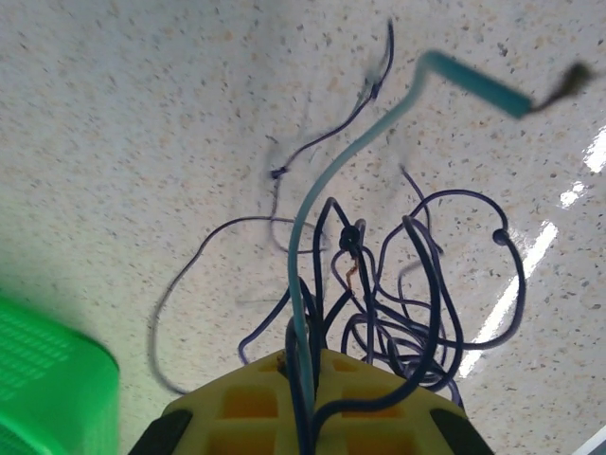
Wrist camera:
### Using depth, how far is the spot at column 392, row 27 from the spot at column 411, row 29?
Measured in 3D, the distance from the spot at column 392, row 27 to the spot at column 411, row 29 is 0.9 cm.

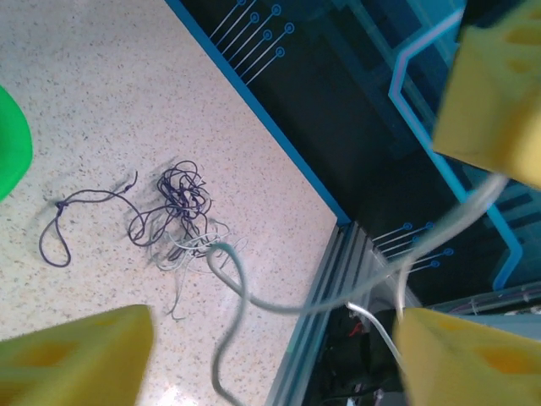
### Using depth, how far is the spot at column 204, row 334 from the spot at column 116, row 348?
Measured in 3D, the distance from the spot at column 204, row 334 to the spot at column 116, row 348 is 31.2 cm.

